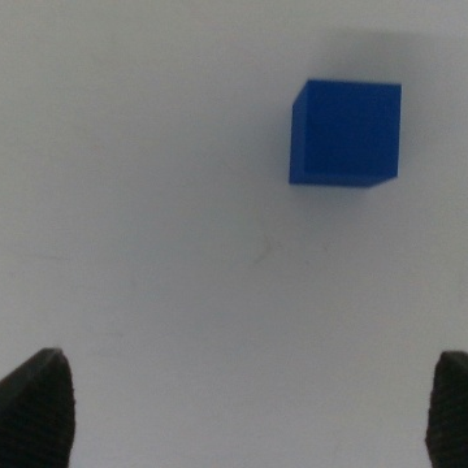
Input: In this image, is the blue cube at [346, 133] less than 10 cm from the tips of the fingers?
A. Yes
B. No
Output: B.
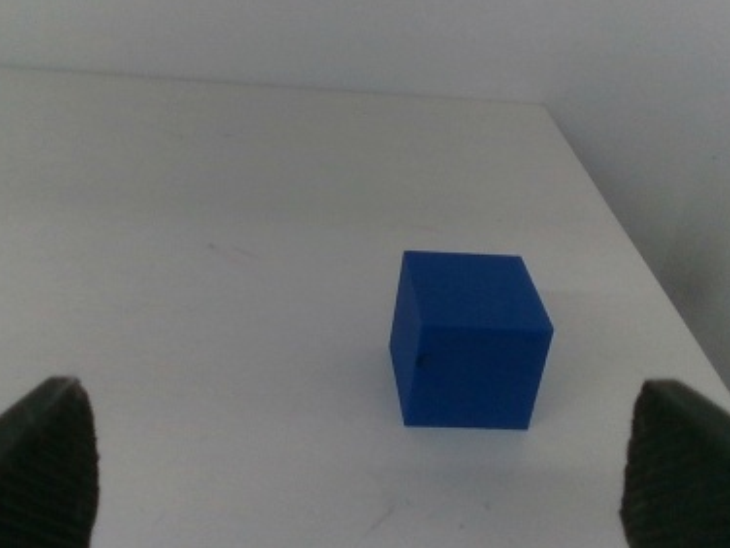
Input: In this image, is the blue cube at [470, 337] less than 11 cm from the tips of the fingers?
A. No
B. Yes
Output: A.
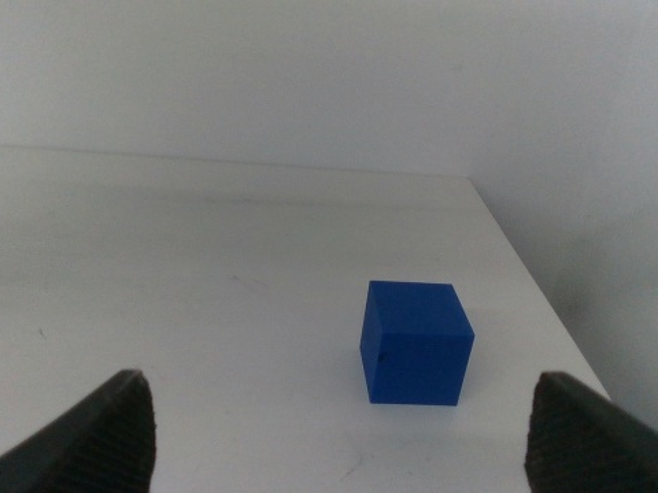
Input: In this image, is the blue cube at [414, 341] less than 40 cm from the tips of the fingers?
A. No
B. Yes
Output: B.
